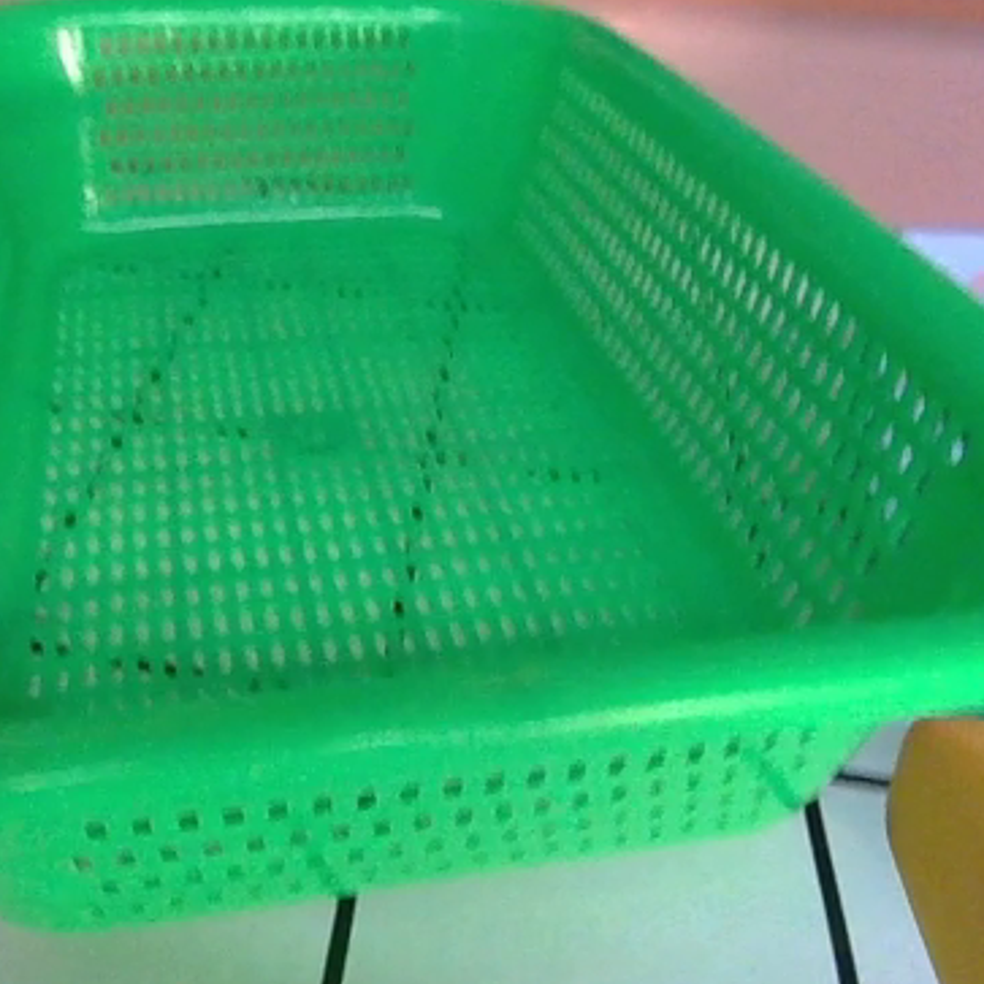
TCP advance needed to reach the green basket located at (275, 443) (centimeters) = 22.9
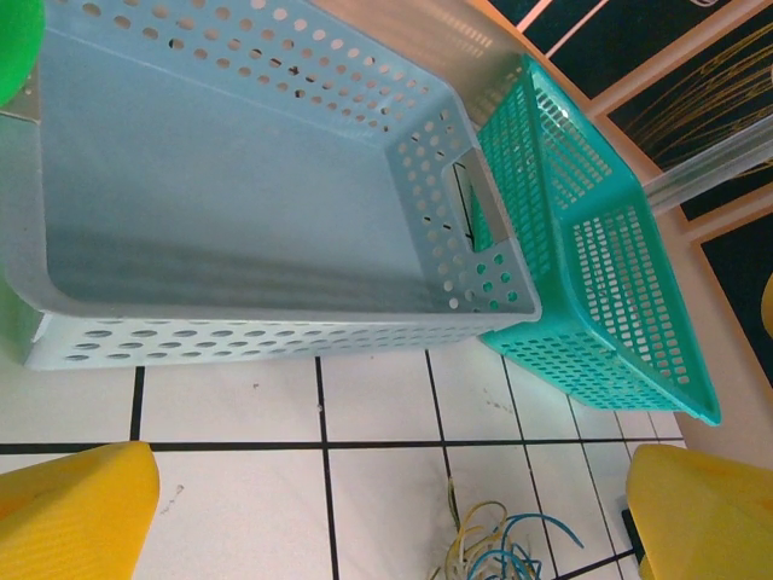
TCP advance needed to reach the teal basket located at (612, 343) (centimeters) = 21.3
